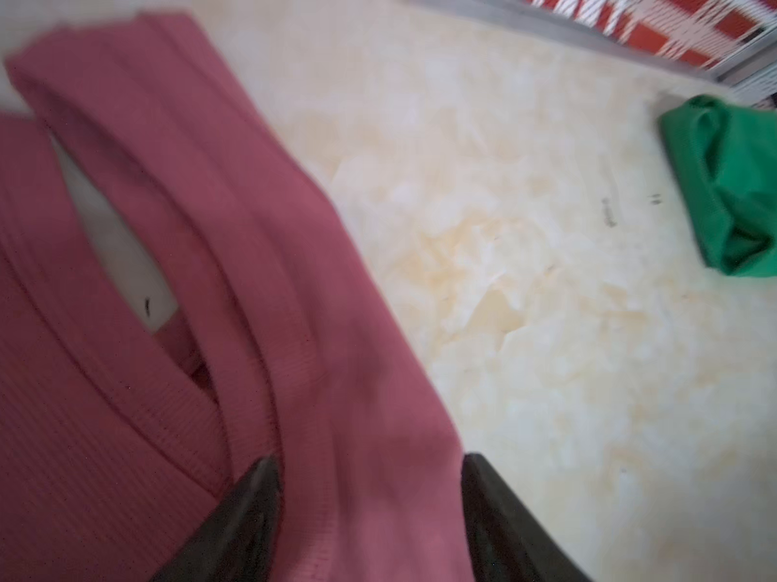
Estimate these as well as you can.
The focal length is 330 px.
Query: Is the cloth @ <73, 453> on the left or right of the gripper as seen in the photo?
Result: Measured against the claw, the cloth @ <73, 453> lies left.
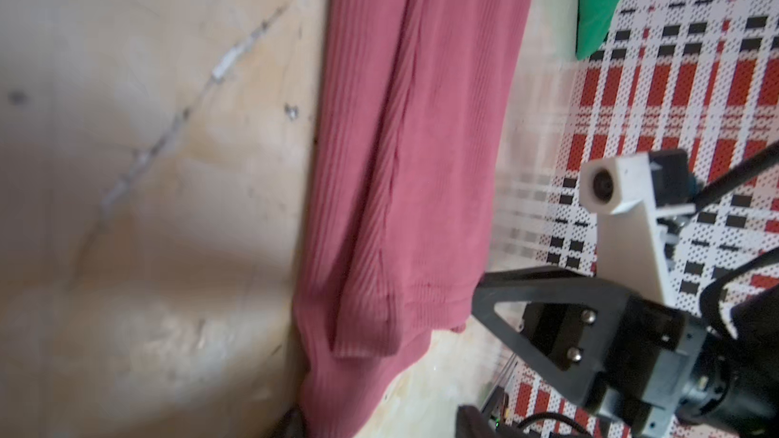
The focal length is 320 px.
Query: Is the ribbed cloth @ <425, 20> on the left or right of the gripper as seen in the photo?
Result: Measured against the claw, the ribbed cloth @ <425, 20> lies right.
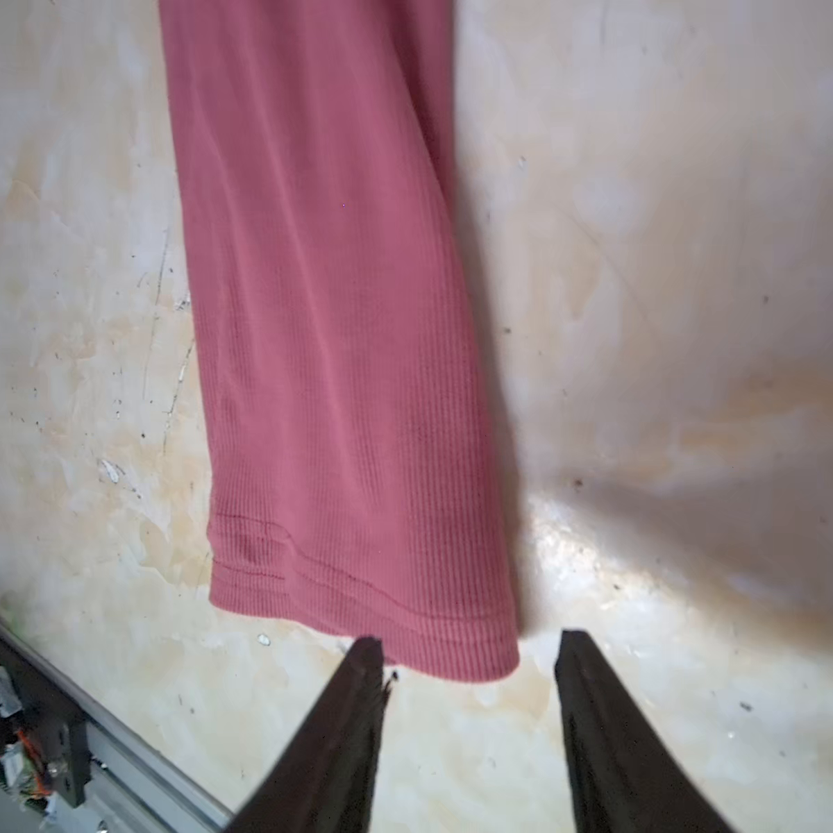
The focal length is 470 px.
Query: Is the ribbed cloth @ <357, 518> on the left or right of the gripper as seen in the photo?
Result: Measured against the claw, the ribbed cloth @ <357, 518> lies left.
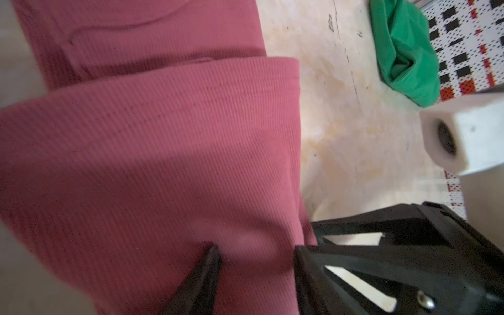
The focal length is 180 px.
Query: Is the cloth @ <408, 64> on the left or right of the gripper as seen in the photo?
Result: Measured against the claw, the cloth @ <408, 64> lies right.
